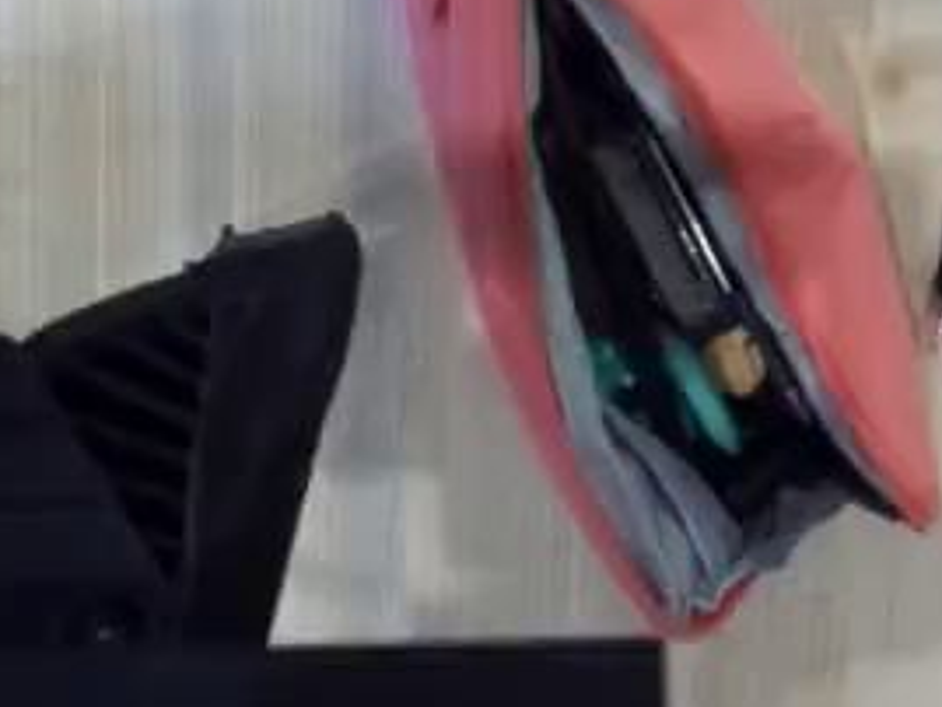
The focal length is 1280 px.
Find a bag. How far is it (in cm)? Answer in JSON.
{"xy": [674, 236], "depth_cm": 36.3}
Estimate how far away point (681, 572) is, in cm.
32.8
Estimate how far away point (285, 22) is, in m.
0.381
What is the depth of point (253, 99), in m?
0.382
